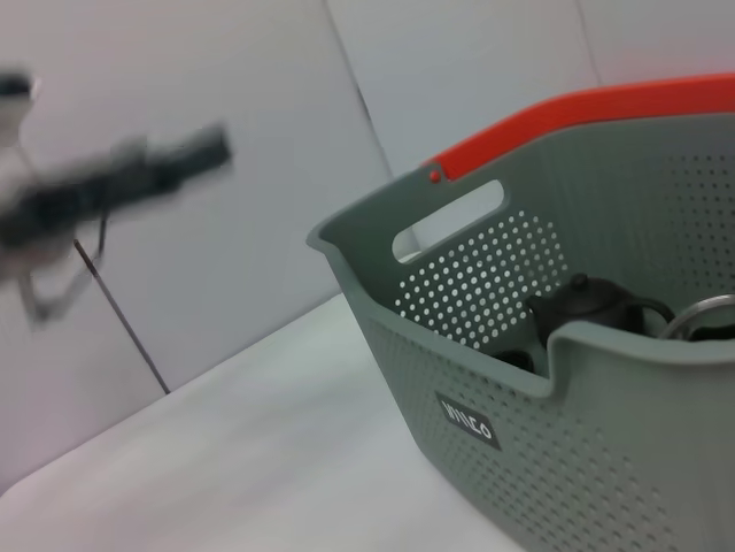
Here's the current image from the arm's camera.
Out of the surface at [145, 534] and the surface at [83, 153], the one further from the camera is the surface at [83, 153].
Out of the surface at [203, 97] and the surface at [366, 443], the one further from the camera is the surface at [203, 97].
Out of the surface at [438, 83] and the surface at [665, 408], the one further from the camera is the surface at [438, 83].
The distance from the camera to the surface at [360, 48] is 0.861 m.
